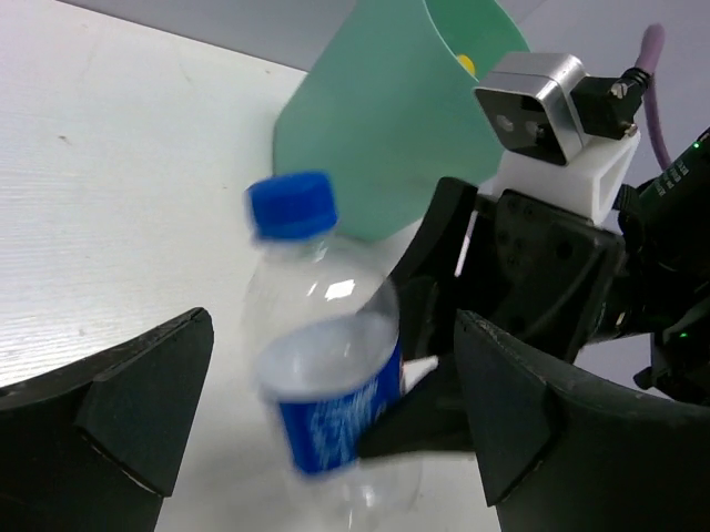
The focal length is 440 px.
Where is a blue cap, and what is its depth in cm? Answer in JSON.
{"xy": [294, 204], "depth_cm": 14.5}
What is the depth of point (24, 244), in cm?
32.7
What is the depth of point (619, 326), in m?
0.22
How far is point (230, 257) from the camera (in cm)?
43.7
